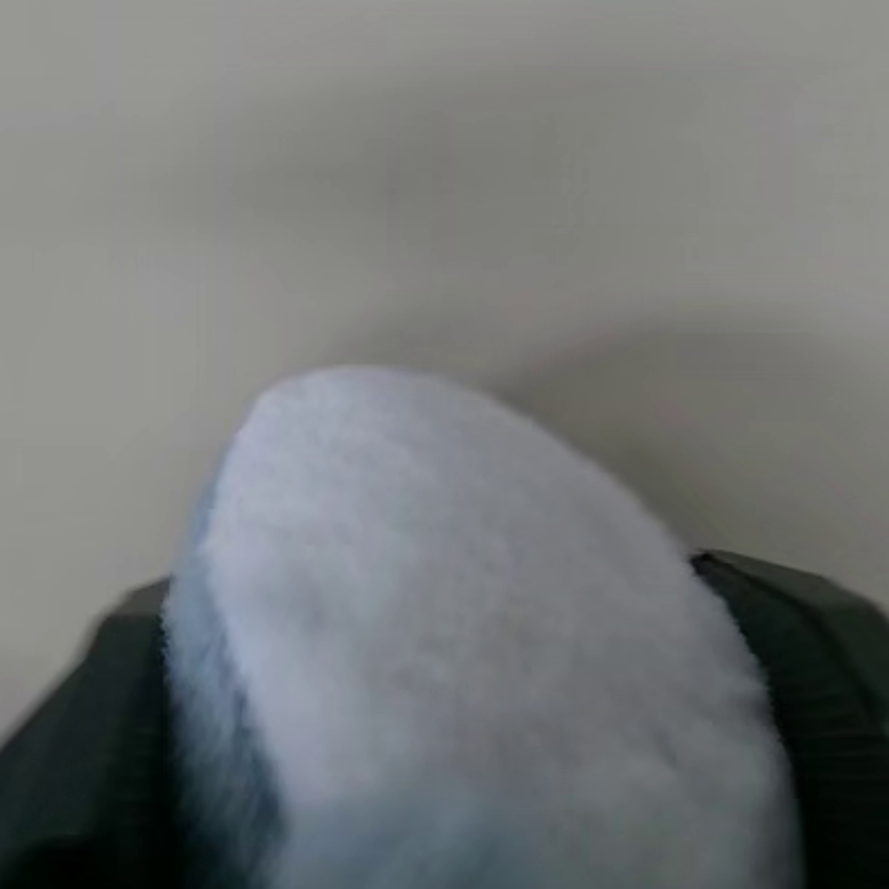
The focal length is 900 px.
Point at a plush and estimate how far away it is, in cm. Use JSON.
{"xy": [485, 790], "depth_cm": 6.2}
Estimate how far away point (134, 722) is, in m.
0.066
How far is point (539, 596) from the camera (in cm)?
7.2
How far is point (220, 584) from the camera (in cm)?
7.2
